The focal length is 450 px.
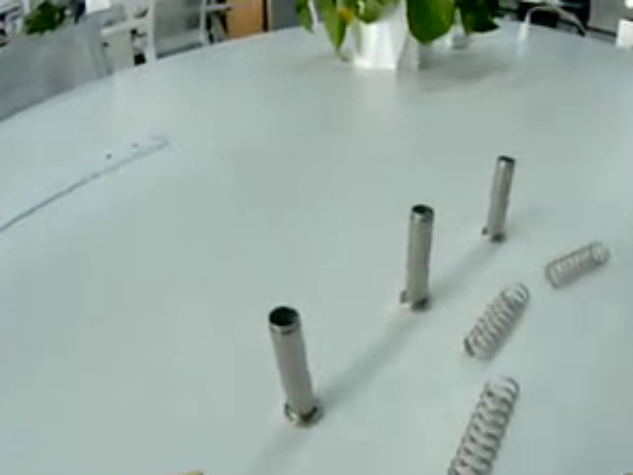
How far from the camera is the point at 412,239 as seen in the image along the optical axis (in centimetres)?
21.5

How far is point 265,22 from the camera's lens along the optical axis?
408.8 cm

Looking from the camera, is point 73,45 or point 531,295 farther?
point 73,45

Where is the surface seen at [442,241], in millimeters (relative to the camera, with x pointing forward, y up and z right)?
(288, -2, 82)

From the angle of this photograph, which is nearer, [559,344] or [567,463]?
[567,463]

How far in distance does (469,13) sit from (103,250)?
644 mm

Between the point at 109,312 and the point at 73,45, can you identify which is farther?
the point at 73,45

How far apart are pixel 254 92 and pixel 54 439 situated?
54.5cm

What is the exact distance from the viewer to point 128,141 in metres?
0.506

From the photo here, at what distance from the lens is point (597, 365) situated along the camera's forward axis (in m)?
0.188

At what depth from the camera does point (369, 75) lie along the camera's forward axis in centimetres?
67.9

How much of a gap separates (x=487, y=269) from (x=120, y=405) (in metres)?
0.220

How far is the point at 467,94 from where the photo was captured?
1.929 ft

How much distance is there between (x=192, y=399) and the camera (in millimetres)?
197

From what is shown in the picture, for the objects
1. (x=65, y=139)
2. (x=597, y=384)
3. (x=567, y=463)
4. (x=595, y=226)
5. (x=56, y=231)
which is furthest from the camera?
(x=65, y=139)

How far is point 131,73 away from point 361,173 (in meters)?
0.795

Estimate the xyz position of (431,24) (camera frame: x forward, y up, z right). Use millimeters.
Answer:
(593, 315, 153)

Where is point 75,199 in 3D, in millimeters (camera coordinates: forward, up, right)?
(397, 43, -237)

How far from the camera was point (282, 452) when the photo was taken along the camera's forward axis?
6.72 inches

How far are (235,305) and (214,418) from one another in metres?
0.075

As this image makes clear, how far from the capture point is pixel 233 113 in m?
0.549

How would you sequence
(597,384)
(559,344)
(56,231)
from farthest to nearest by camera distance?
(56,231) → (559,344) → (597,384)

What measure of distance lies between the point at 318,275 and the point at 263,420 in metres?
0.103
